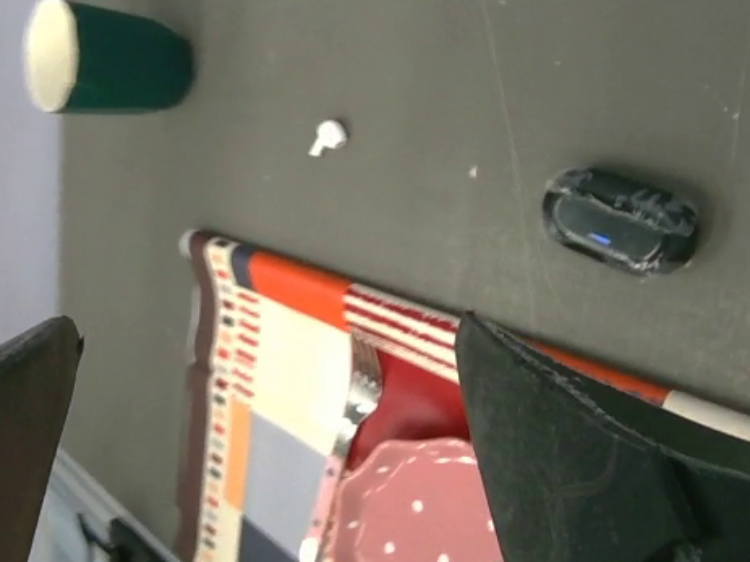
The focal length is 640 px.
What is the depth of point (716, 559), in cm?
6.2
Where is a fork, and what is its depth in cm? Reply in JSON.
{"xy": [365, 383], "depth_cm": 41.2}
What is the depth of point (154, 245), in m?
0.590
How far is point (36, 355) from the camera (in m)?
0.122
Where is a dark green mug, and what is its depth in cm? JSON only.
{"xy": [94, 59], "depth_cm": 45.1}
